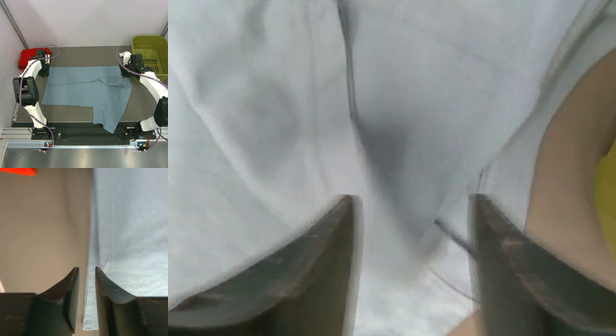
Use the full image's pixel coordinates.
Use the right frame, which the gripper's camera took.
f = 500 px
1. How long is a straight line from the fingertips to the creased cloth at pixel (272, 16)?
15.4 centimeters
